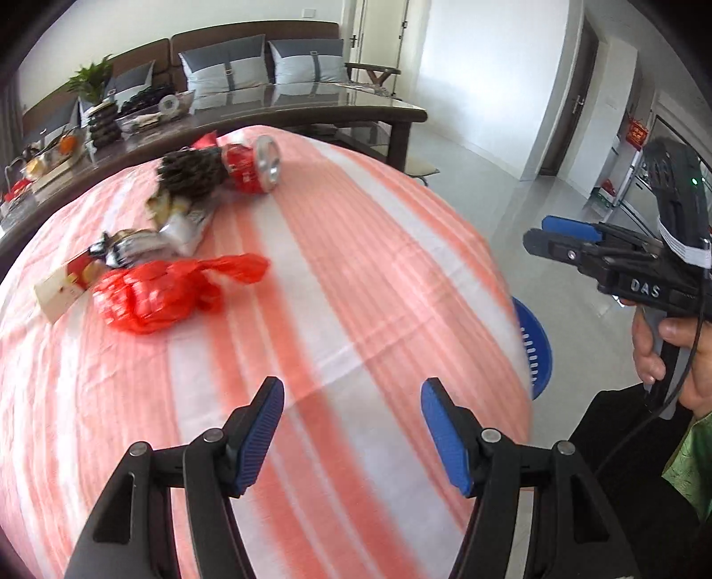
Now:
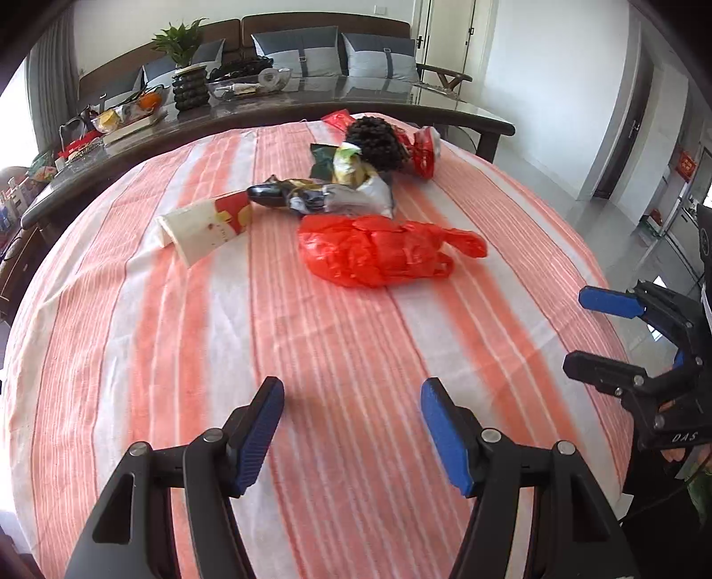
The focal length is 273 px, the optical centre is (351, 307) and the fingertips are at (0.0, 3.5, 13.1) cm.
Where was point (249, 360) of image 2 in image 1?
[74, 403]
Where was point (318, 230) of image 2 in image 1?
[102, 288]
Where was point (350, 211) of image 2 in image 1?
[147, 257]
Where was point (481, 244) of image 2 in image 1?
[245, 270]
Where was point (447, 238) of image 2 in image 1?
[216, 269]
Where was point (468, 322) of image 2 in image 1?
[231, 358]
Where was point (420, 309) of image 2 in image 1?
[185, 349]
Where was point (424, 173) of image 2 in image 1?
[255, 190]
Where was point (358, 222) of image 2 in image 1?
[130, 273]
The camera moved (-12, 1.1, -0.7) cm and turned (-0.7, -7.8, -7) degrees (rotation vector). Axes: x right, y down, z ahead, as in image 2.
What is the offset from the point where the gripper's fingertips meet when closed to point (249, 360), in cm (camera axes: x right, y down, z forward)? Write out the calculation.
Same point in image 1: (74, 403)
Lens distortion: too large to triangulate
Depth ~ 12.9 cm
Right of the camera ~ -5.1 cm
Down from the camera ~ 2.6 cm
Offset = (right, down, depth) - fingertips = (-5.1, 2.6, 12.9) - (0.0, 3.5, 13.1) = (-5.1, -0.9, -0.2) cm
Between the fingers? no
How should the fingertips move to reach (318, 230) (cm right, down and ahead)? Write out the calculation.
Same point in image 1: (102, 288)
Lens distortion: too large to triangulate
Depth ~ 14.8 cm
Right of the camera = (x - centre x) * depth / focal length = (318 - 351) * 14.8 / 273 = -1.8 cm
Down from the camera = (y - centre y) * depth / focal length = (230 - 307) * 14.8 / 273 = -4.2 cm
Offset = (right, down, depth) - fingertips = (-1.8, -4.2, 14.8) - (0.0, 3.5, 13.1) = (-1.8, -7.7, 1.7) cm
Between the fingers? no
